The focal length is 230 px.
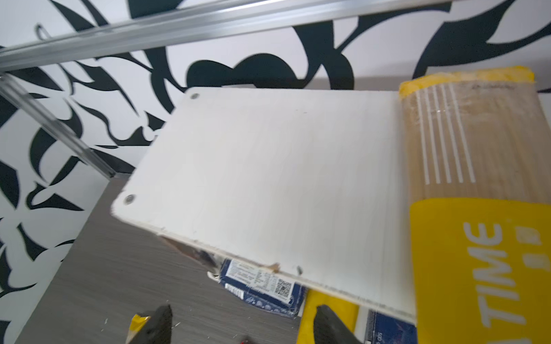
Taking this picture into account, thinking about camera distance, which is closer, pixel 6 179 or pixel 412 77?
pixel 412 77

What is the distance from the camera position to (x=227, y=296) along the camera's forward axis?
1.606 feet

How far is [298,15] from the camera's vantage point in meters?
0.30

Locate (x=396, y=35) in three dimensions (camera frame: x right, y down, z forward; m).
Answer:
(0.150, -0.161, 0.325)

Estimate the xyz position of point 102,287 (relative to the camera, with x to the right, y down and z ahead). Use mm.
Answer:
(-452, 283, 530)

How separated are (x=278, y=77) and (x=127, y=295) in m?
0.58

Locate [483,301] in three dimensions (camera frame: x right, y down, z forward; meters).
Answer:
(0.101, 0.060, 0.126)

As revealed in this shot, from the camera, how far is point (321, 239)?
184 mm

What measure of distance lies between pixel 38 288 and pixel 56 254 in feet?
0.32

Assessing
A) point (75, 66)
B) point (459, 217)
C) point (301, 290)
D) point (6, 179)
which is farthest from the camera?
point (6, 179)

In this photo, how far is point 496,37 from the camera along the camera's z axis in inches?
12.35

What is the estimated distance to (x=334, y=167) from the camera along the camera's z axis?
22.0 centimetres

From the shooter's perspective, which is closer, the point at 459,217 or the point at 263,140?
the point at 459,217

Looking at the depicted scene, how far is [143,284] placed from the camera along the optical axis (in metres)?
0.52

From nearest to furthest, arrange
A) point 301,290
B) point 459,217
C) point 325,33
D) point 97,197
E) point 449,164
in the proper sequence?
point 459,217, point 449,164, point 325,33, point 301,290, point 97,197

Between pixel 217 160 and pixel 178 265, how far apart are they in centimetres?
41.6

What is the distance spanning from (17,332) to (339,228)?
933 mm

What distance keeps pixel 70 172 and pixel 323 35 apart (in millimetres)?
814

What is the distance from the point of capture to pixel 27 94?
52.9 cm

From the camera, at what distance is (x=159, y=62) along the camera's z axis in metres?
0.41

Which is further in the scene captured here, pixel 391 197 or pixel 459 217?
pixel 391 197

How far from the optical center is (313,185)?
21.2cm

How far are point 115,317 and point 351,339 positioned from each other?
0.64m
